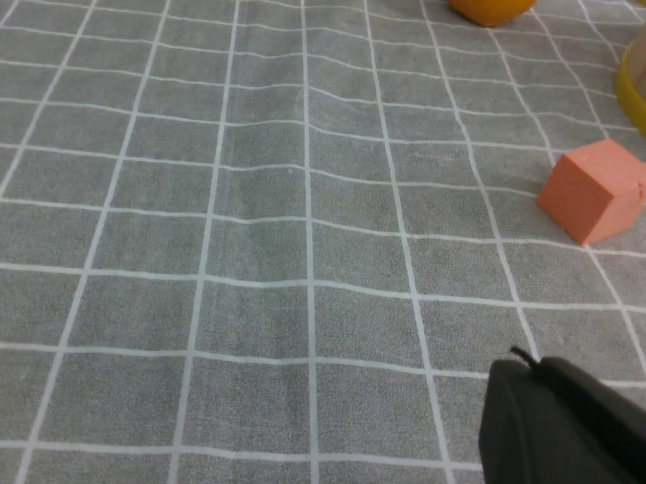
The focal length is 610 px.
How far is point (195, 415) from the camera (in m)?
0.22
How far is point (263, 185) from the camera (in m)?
0.32
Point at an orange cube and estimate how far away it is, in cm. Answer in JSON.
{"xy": [597, 190], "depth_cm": 29.9}
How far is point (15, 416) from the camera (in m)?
0.21
